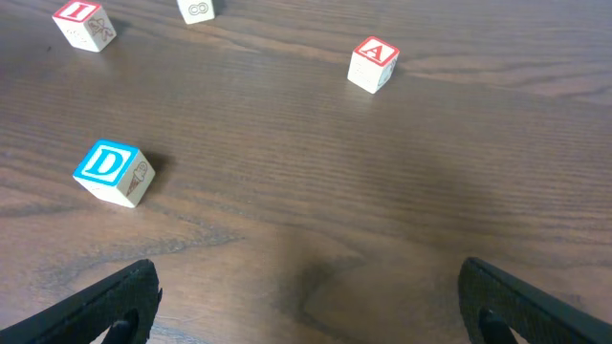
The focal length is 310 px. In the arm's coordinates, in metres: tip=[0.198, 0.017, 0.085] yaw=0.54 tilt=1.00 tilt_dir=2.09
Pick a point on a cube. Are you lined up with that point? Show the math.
Cube: at (372, 63)
Spot straight below the gripper: (297, 325)
Offset right in the image ≈ 0.057 m
Offset up in the image ≈ 0.191 m
Image right, in the arm's axes = (cos(yaw), sin(yaw)) = (cos(0.54), sin(0.54)) = (0.858, 0.514)
Image up, in the arm's axes = (-sin(yaw), cos(yaw)) = (-0.514, 0.858)
Move = offset right × image right + offset up × image up = 0.057 × (0.858, 0.514) + 0.191 × (-0.514, 0.858) = (-0.049, 0.193) m
Target = tip + move = (0.198, 0.017) + (-0.049, 0.193) = (0.149, 0.210) m
Distance to move = √((-0.049)² + 0.193²) = 0.199 m
Lined up (within 0.02 m)? 0.199 ≥ 0.02, so no
